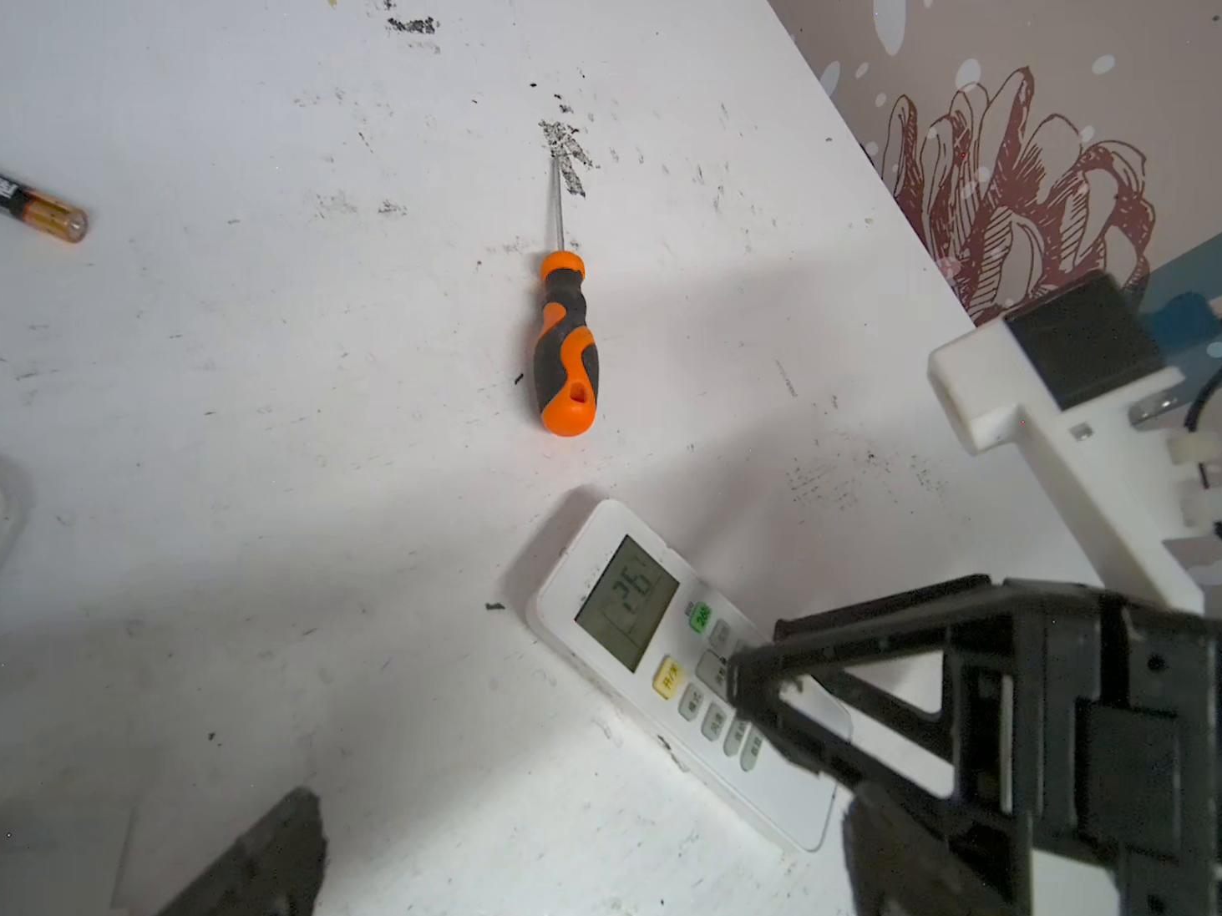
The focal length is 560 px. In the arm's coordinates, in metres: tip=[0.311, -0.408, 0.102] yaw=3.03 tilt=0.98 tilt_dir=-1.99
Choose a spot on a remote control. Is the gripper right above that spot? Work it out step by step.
Remote control: pixel (649, 625)
Going straight down, the gripper lands at: (450, 798)
Gap right in the picture: about 0.061 m
Gap up in the picture: about 0.050 m
Picture right, in the arm's axes = (cos(yaw), sin(yaw)) = (cos(3.03), sin(3.03)) = (-0.994, 0.111)
Picture up, in the arm's axes = (-sin(yaw), cos(yaw)) = (-0.111, -0.994)
Move = gap right * picture right + gap up * picture up = 0.061 * (-0.994, 0.111) + 0.050 * (-0.111, -0.994) = (-0.066, -0.043) m
Target = tip + move = (0.311, -0.408) + (-0.066, -0.043) = (0.245, -0.451) m
Length of the move = sqrt((-0.066)^2 + (-0.043)^2) = 0.079 m
Lined up (within 0.02 m)? 0.079 >= 0.02, so no
